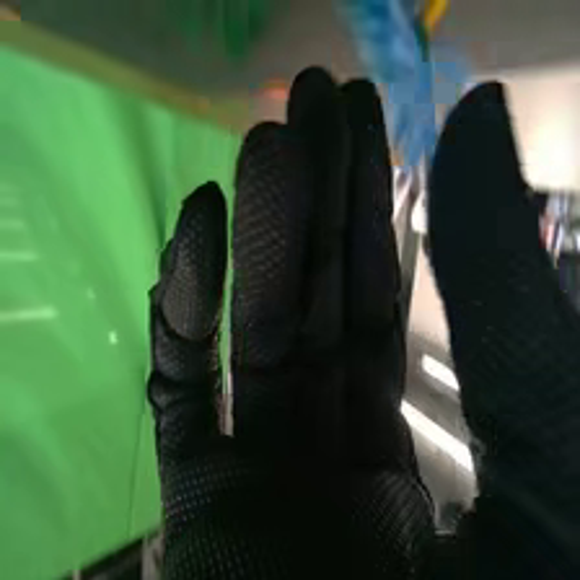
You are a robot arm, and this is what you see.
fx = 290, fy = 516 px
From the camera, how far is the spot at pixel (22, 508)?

97.0 centimetres

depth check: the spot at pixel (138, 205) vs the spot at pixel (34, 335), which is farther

The spot at pixel (138, 205)

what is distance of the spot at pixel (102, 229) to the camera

100.9 centimetres

